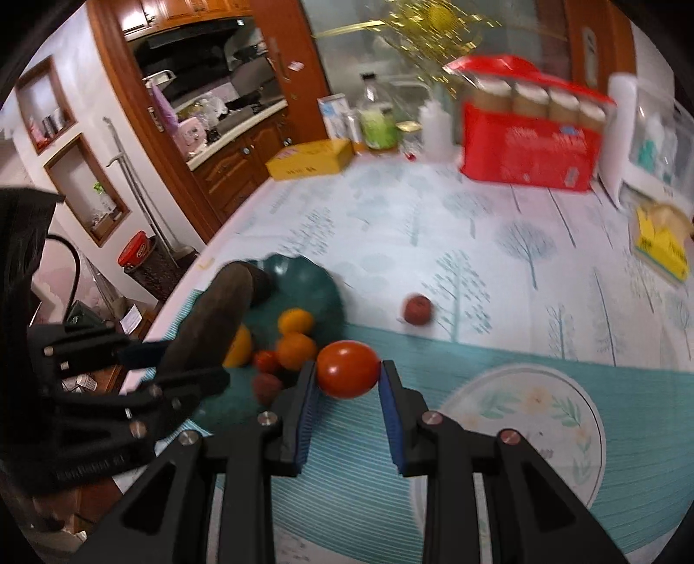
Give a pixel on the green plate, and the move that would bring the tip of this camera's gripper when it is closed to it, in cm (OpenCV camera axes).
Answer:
(312, 282), offset (-4.2, -5.5, 18.0)

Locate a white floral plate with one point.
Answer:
[542,417]

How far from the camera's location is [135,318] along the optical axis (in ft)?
3.25

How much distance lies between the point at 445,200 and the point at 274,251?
280 millimetres

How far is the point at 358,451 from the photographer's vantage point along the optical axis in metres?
0.20

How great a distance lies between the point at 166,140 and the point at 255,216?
2.661ft

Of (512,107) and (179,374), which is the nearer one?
(179,374)

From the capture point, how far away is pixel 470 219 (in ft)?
1.12

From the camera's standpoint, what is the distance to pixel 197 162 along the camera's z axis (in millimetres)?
999

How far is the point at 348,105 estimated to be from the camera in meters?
0.51

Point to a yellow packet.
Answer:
(664,243)

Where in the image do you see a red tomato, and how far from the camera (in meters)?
[348,369], 0.109 meters

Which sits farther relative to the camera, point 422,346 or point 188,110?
point 188,110

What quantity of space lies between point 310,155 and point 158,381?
1.728 ft

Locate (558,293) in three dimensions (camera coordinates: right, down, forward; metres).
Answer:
(0.247, -0.006, 0.241)

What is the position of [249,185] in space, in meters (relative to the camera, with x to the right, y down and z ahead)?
(-0.582, -0.664, 1.384)

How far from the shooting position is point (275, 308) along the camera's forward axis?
0.32 meters

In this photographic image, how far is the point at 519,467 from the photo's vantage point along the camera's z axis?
51 millimetres

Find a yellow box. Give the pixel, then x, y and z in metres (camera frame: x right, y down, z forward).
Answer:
[310, 161], at (-0.079, -0.288, 0.499)

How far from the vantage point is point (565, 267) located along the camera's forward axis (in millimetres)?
257

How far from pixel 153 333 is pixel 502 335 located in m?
0.50

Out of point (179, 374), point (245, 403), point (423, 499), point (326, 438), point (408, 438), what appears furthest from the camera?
point (245, 403)

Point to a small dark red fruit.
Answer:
(417,309)
